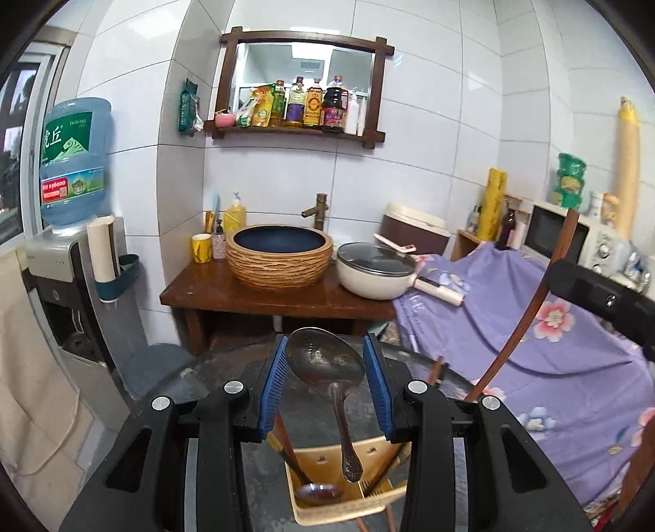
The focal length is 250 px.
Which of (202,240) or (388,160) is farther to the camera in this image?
(388,160)

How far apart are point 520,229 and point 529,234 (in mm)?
58

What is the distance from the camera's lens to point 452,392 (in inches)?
18.75

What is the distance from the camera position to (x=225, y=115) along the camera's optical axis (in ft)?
2.616

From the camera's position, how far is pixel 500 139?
98.8 cm

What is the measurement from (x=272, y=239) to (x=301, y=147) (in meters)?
0.416

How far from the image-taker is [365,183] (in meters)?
1.071

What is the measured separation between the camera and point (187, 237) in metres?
0.902

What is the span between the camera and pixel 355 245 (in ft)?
3.059

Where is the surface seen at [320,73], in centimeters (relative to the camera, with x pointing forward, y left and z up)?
(84.0, 3.1, 88.1)

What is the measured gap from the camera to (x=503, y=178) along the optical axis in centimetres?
90.3

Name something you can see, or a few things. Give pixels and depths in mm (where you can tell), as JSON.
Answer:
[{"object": "lidded white pot", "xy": [375, 272], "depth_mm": 757}, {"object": "basin", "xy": [279, 256], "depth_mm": 722}, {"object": "water dispenser", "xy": [74, 229]}, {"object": "metal spoon", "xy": [328, 364]}, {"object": "wooden counter", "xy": [229, 295], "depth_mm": 768}, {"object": "round glass table", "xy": [229, 368]}]

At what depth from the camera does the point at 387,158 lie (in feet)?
3.374

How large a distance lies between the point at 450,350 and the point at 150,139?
116.5cm

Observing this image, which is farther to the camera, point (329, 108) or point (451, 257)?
point (451, 257)

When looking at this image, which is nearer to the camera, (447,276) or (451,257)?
(447,276)

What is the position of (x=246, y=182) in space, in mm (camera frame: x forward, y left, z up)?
(1016, 357, 408)

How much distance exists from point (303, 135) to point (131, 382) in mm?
1177
